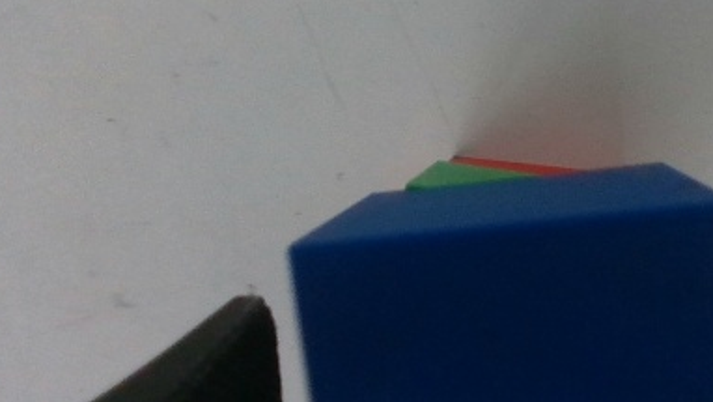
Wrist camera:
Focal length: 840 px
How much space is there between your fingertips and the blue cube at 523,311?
1.1 centimeters
